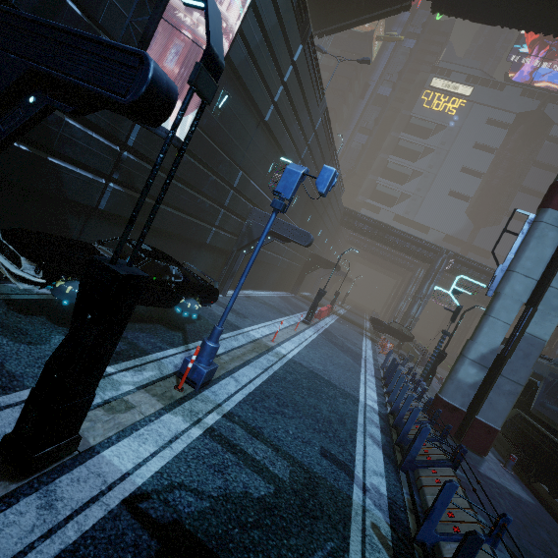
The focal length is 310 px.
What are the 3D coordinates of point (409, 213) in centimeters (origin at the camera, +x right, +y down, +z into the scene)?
(3102, -1576, 7576)

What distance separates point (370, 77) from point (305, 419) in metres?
83.7

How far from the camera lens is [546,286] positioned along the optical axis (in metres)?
11.4

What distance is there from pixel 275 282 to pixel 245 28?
19931 millimetres

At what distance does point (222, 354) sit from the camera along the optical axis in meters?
9.37

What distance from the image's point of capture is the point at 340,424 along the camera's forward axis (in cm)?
865

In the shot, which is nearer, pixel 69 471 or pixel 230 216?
pixel 69 471

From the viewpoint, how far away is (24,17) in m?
4.42

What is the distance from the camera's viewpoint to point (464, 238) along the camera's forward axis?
7251 cm

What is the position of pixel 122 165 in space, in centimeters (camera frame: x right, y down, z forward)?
(-422, -306, 822)

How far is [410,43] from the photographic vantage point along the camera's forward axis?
72.5 m

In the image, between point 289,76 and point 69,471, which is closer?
point 69,471

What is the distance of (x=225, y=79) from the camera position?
411 inches

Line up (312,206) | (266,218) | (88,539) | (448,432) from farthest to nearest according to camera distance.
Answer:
1. (312,206)
2. (266,218)
3. (448,432)
4. (88,539)

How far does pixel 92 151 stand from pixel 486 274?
130 feet

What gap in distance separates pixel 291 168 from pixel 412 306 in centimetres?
3485

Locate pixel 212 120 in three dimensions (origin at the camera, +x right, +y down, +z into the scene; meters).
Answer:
(-2.35, -5.61, 10.84)

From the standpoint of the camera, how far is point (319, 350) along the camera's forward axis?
51.2ft

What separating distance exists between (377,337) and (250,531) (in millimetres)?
30835

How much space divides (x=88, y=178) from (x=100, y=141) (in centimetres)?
93

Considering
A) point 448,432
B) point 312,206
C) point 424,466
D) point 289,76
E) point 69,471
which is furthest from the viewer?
point 312,206

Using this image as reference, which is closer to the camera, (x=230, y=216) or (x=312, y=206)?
(x=230, y=216)

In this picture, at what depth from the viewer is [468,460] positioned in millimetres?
10907
